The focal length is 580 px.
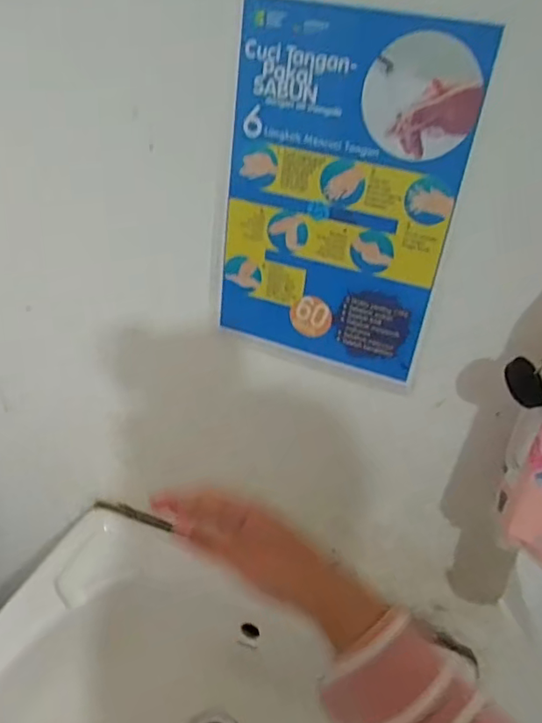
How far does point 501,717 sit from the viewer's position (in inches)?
13.95

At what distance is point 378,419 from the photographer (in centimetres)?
56.3

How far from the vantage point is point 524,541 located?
0.45m

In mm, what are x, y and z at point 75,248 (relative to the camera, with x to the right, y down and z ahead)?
(-203, -118, 603)

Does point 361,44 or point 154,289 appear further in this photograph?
point 154,289

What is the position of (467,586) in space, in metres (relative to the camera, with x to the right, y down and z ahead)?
(0.205, 0.235, 0.611)

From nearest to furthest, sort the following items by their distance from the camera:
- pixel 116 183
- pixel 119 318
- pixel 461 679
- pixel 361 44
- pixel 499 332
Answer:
pixel 461 679
pixel 361 44
pixel 499 332
pixel 116 183
pixel 119 318

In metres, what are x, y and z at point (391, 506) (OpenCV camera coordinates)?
(0.124, 0.150, 0.603)

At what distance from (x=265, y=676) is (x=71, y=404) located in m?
0.41

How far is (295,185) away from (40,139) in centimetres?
27.2

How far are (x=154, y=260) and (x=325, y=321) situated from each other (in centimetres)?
18.2

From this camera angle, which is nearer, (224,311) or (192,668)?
(224,311)

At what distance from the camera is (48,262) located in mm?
622

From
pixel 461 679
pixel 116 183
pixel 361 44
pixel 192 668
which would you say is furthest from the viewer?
pixel 192 668

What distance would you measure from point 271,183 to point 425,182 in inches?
4.99

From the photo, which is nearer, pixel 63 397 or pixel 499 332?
pixel 499 332

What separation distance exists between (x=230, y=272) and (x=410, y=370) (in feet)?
0.62

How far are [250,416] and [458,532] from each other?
0.24 metres

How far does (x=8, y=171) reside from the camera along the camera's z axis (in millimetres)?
596

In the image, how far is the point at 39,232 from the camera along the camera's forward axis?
2.000 ft

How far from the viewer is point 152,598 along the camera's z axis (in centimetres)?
70.5

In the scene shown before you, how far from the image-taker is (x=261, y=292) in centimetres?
54.1

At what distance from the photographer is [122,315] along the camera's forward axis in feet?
2.02
